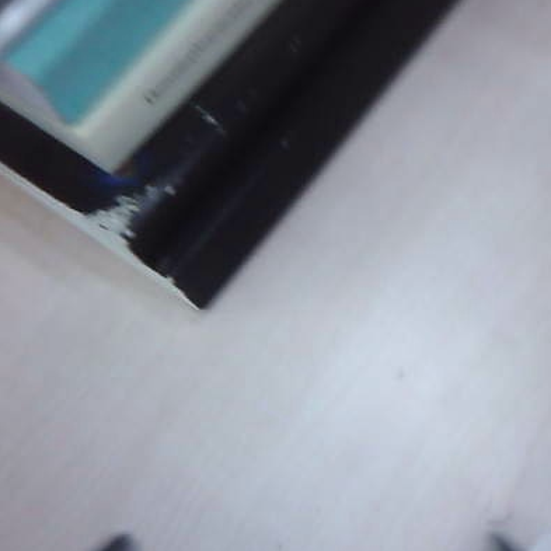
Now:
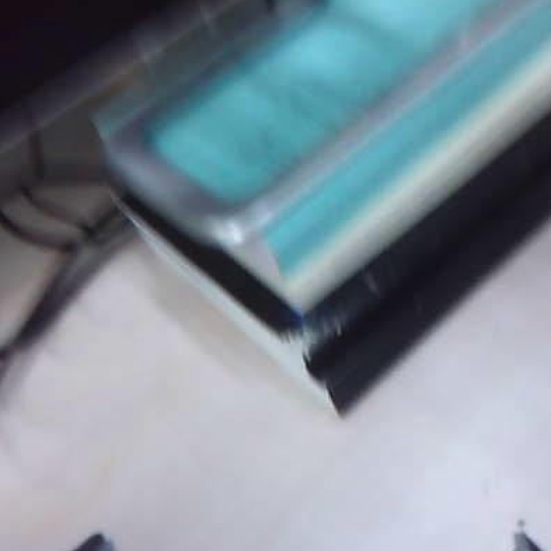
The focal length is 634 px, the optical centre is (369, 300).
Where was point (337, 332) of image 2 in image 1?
[169, 194]
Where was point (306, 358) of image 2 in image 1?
[126, 234]
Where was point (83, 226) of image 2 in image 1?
out of view
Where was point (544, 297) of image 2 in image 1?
[452, 112]
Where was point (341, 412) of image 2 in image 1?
[202, 303]
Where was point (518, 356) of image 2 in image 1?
[425, 196]
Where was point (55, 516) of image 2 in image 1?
out of view
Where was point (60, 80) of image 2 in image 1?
out of view
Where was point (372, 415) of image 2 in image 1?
[243, 300]
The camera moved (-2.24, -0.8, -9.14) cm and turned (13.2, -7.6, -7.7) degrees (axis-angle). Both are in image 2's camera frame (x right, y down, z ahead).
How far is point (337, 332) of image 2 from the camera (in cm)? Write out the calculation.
In image 1: (169, 194)
Lens distortion: small
Without the rotation = (169, 194) rotated by (-13.2, 7.6, 7.7) degrees = (266, 323)
Disparity in x = 266 - 337 = -71 px
Pixels from centre = 266 - 369 = -103 px
Depth = (focal length * move right - pixels from centre * move ahead) / disparity = (634 * (-2.24) - (-103) * (-9.14)) / (-71) = (-1420.16 - 941.42) / (-71) = -2361.58 / (-71) = 33.3 cm
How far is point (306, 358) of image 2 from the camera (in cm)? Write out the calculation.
In image 1: (126, 234)
Lens distortion: small
Without the rotation = (126, 234) rotated by (-13.2, 7.6, 7.7) degrees = (220, 355)
Disparity in x = 220 - 306 = -86 px
Pixels from centre = 220 - 369 = -149 px
Depth = (focal length * move right - pixels from centre * move ahead) / disparity = (634 * (-2.24) - (-149) * (-9.14)) / (-86) = (-1420.16 - 1361.86) / (-86) = -2782.02 / (-86) = 32.3 cm
